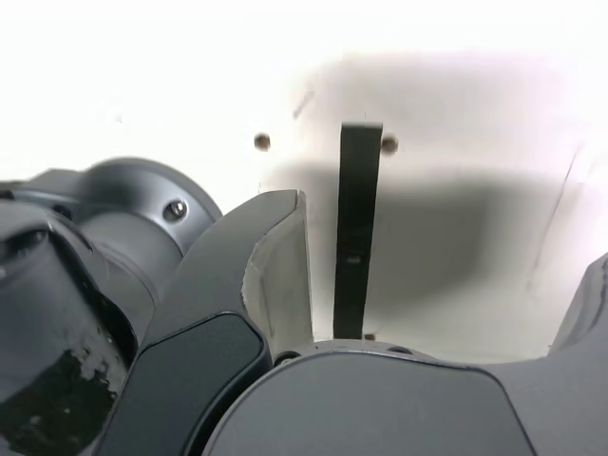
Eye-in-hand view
camera to the narrow black strip at pixel (358, 228) distance pls

211 millimeters.

What depth does the camera see the spot at pixel (586, 102) at?

163 millimeters.

So how far away from us is the spot at pixel (326, 140) in this picture?

187 millimeters.

What's the camera's distance to the spot at pixel (14, 35)?

181 millimeters.

